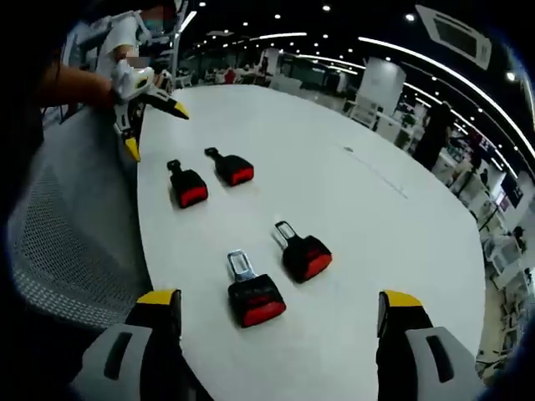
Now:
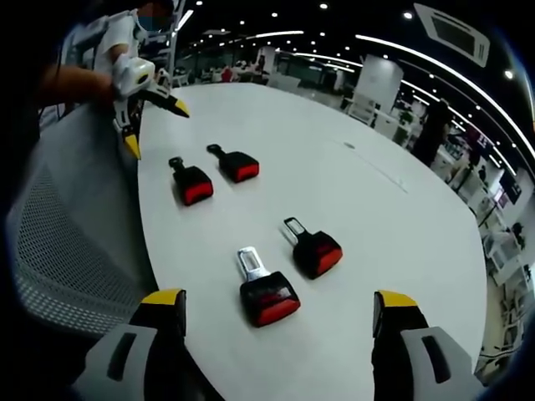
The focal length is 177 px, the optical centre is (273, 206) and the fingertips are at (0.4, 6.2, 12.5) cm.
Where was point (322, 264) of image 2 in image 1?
[310, 268]
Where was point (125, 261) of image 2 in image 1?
[124, 259]
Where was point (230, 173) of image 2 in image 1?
[226, 176]
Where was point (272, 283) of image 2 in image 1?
[259, 285]
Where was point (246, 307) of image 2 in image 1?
[233, 307]
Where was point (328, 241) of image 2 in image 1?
[318, 245]
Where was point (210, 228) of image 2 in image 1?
[204, 231]
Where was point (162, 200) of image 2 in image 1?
[159, 202]
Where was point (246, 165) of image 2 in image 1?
[241, 169]
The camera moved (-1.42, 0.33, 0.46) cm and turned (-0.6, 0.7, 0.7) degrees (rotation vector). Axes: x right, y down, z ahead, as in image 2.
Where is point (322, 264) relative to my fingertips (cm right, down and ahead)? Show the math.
Match in image 1: (310, 268)
Lens distortion: small
With the camera's turn undone = (310, 268) rotated by (0.6, -0.7, -0.7) degrees = (308, 265)
Shift in x = 308 - 322 = -14 px
Pixels from centre = 308 - 273 = 35 px
Depth = (focal length * move right - pixels from centre * move ahead) / shift = (177 * (-1.42) - 35 * 0.46) / (-14) = (-251.34 - 16.1) / (-14) = -267.44 / (-14) = 19.1 cm
Right of the camera: about 5.7 cm
Down from the camera: about 6.7 cm
Offset = (right, down, depth) - fingertips = (5.7, 6.7, 19.1) - (0.4, 6.2, 12.5) = (5.3, 0.5, 6.6) cm
Would the fingertips close on that exact spot? no
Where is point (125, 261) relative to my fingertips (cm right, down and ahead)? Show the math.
Match in image 1: (124, 259)
Lens distortion: too large to triangulate
Estimated depth: about 15.3 cm
Right of the camera: about -18.0 cm
Down from the camera: about 6.7 cm
Offset = (right, down, depth) - fingertips = (-18.0, 6.7, 15.3) - (0.4, 6.2, 12.5) = (-18.4, 0.5, 2.8) cm
Would the fingertips close on that exact spot? no
